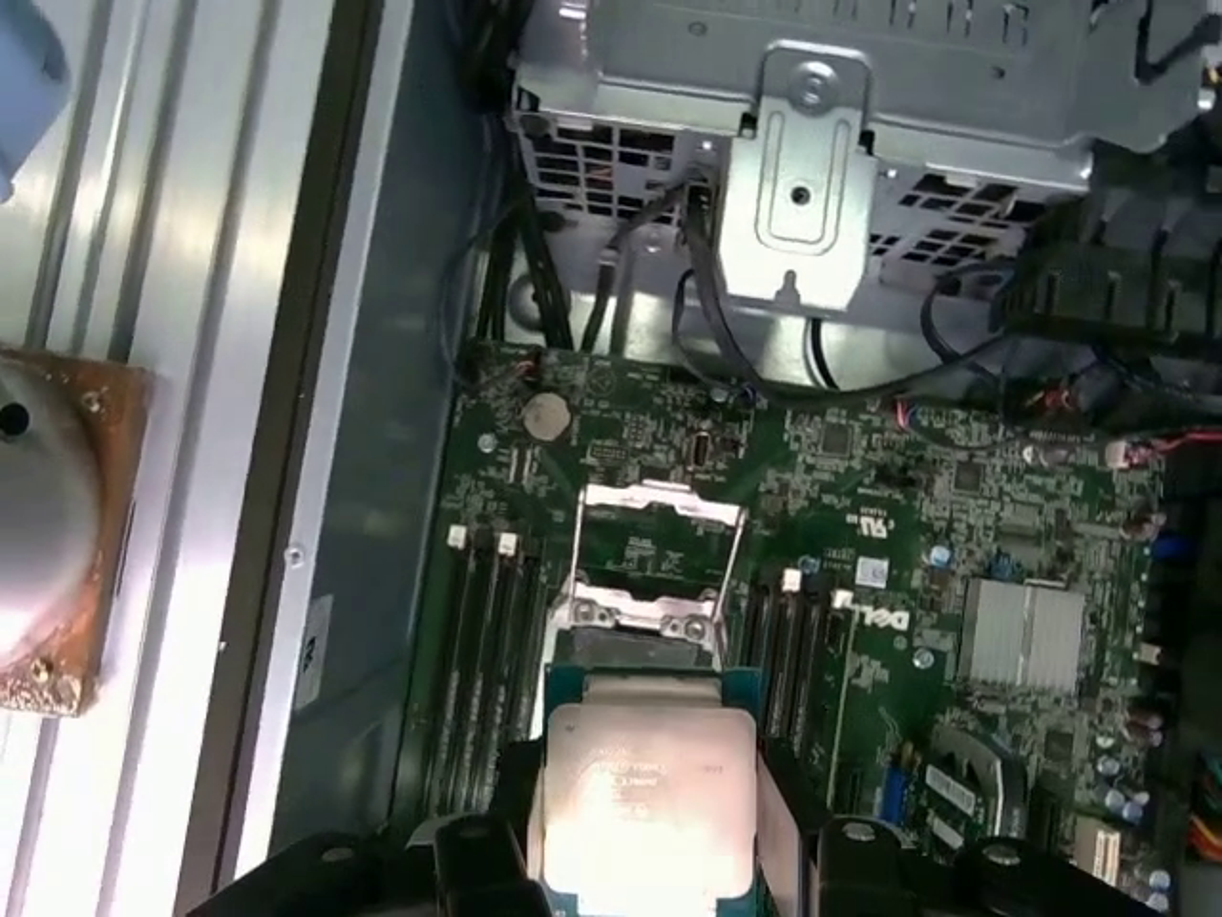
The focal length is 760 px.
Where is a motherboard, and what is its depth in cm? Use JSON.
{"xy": [930, 581], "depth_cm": 31.7}
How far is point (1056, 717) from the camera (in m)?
0.314
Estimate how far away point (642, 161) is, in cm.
27.7
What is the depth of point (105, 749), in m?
0.337
